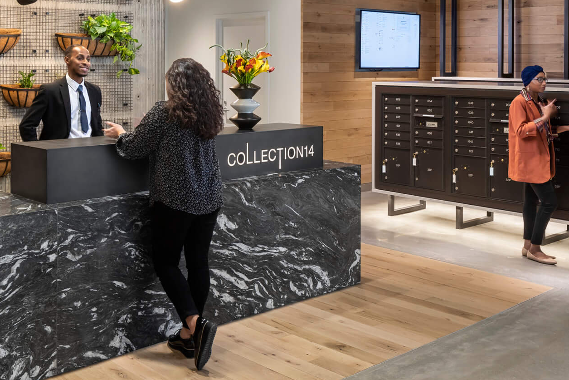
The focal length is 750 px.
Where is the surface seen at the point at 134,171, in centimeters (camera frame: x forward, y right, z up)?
(379, -77, 10)

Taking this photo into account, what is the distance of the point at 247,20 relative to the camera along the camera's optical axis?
8.46m

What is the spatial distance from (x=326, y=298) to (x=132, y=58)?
2750mm

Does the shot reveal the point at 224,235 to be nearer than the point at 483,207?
Yes

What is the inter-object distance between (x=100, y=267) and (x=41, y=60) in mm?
2844

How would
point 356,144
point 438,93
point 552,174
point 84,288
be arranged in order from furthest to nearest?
1. point 356,144
2. point 438,93
3. point 552,174
4. point 84,288

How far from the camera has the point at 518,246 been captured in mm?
6288

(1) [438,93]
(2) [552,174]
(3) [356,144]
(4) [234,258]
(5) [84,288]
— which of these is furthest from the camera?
(3) [356,144]

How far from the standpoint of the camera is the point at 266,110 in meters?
8.43

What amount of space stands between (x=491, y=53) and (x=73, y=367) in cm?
690

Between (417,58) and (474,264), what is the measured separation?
4061 millimetres

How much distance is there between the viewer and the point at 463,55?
930 cm

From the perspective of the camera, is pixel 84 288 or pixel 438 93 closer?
pixel 84 288

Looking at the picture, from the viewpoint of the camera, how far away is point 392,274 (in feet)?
17.6

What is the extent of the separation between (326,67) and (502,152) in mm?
2347

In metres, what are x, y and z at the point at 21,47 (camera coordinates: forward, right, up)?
(5.72, -2.08, 1.12)

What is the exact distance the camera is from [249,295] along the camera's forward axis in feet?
14.3

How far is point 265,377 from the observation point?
3613 millimetres

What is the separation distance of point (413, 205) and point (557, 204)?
1.89m

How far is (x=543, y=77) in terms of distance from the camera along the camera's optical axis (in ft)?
18.5

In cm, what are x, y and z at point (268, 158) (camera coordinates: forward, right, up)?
(445, -10, 19)

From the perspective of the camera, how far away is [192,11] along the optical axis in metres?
9.02

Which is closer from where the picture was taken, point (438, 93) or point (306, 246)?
point (306, 246)
